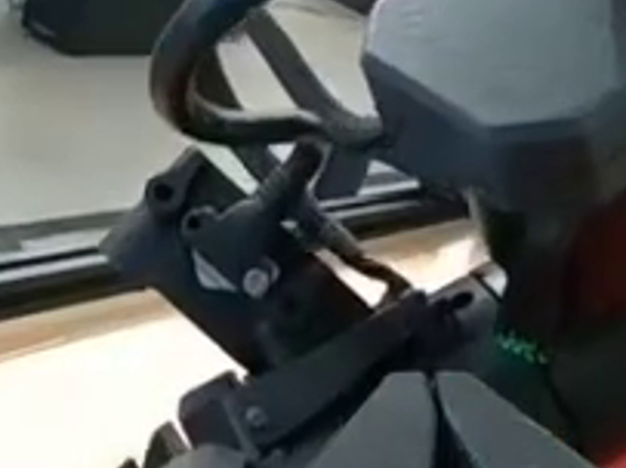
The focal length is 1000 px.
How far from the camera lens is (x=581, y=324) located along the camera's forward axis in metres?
0.20

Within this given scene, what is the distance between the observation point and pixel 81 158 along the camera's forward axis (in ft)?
9.05

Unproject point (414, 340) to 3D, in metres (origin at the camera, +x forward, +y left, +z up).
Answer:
(0.211, -0.022, -0.023)

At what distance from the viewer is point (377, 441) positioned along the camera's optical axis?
0.09 meters

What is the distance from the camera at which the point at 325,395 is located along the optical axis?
20.5cm

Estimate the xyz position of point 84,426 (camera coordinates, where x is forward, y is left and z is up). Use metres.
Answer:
(0.369, 0.083, -0.071)

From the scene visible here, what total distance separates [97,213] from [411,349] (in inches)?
92.60

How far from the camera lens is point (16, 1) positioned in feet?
12.62

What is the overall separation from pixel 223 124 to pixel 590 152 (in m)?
0.07

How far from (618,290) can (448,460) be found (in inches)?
4.89

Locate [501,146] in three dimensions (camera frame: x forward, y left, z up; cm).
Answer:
(16.1, -3.1, 1.4)

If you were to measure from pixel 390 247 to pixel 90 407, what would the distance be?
0.28m

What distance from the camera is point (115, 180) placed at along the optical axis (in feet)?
8.86

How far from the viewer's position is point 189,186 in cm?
21.2

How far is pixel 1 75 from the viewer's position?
312.8 centimetres

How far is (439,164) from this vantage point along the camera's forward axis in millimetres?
174

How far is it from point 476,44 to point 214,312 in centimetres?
7.9
